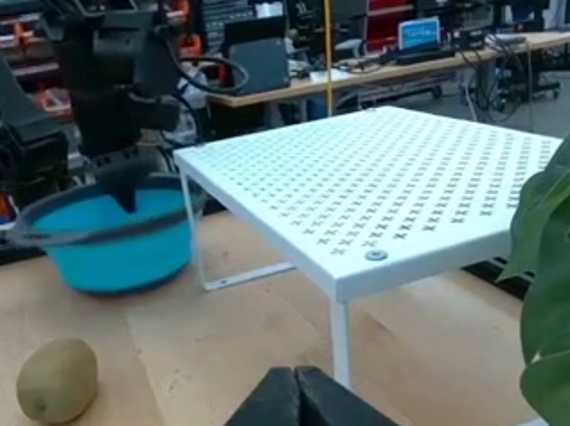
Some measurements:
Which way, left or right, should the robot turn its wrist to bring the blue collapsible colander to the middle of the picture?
left
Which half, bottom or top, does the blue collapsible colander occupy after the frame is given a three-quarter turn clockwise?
bottom
